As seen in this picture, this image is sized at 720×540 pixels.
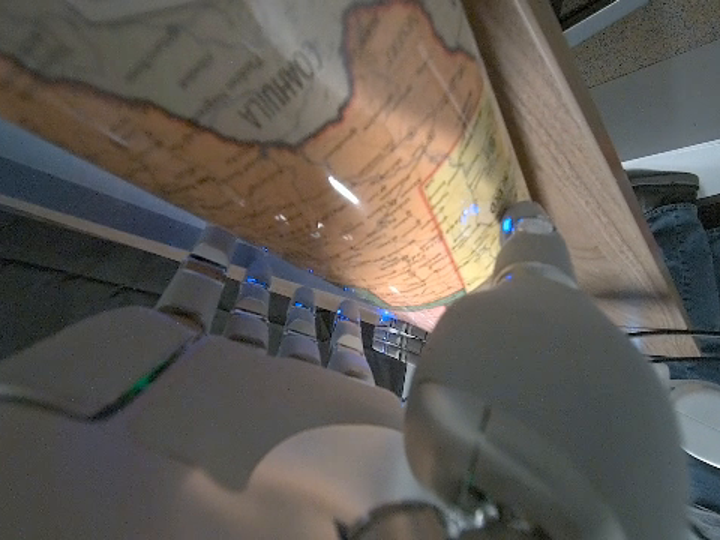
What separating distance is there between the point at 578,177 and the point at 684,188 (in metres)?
1.28

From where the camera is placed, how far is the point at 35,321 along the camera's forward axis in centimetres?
64.3

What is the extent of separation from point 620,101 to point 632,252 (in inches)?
47.36

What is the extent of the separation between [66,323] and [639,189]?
63.63 inches

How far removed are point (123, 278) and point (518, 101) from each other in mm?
810

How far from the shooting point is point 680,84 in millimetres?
1035

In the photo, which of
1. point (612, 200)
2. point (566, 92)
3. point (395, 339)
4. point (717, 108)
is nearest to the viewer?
point (566, 92)

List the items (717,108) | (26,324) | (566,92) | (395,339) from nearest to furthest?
(566,92)
(395,339)
(26,324)
(717,108)

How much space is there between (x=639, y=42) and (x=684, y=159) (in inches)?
14.56

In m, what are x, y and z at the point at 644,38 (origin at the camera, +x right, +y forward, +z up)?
(0.885, 1.031, 0.665)

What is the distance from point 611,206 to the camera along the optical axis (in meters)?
0.23

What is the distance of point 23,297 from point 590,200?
2.920ft

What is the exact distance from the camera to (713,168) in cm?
103.5

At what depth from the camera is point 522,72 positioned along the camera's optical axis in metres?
0.15

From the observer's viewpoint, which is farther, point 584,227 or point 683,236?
point 683,236

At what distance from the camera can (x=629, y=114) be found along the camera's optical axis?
1116 millimetres

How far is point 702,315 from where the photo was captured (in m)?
0.99

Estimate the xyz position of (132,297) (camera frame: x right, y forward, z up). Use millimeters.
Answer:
(-493, 732, -56)

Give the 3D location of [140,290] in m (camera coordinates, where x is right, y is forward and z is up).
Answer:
(-0.481, 0.739, -0.042)

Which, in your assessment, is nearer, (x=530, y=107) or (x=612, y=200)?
(x=530, y=107)

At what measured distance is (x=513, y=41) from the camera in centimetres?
14.2

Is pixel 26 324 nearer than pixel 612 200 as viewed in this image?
No

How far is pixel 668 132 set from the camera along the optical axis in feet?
3.36
